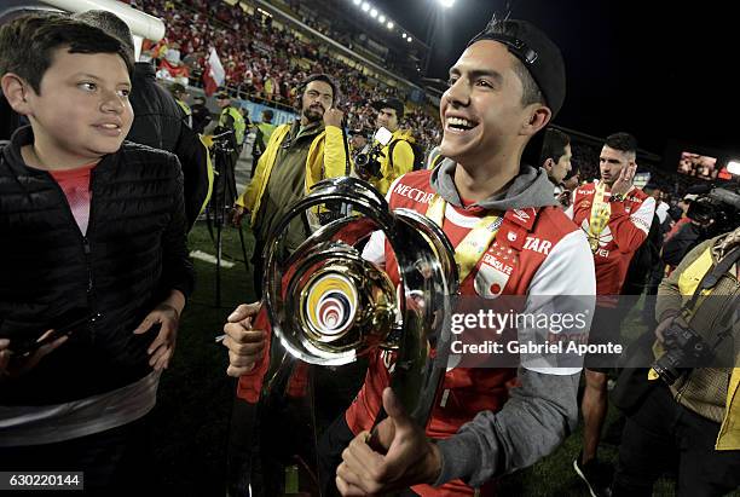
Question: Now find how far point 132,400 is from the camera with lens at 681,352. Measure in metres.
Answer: about 1.64 m

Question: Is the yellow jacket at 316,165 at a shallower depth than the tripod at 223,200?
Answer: yes

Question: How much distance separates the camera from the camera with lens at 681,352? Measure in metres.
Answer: about 1.67 m

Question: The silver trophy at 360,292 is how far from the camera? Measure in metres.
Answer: about 0.94 m

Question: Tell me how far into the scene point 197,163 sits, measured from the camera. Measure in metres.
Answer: about 2.04 m

